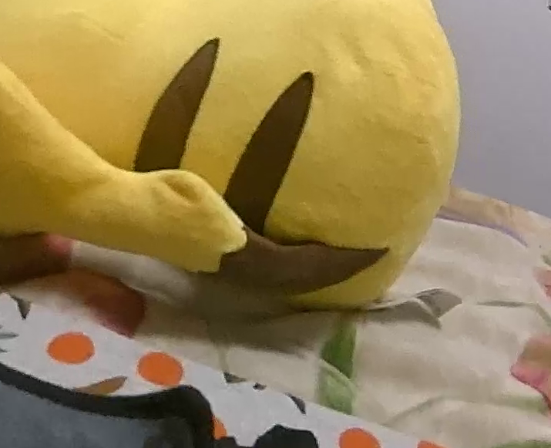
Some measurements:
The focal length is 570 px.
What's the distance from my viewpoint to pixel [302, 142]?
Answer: The depth is 0.297 m.
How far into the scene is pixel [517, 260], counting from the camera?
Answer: About 0.558 m from the camera.
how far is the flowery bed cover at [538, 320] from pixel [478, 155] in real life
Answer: 0.975 m
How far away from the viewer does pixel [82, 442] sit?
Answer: The depth is 0.164 m.
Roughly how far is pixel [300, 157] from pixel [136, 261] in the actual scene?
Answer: My estimate is 0.126 m.
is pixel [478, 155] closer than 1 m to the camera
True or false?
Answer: False
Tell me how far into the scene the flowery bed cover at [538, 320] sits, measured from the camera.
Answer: Somewhere near 0.457 m.
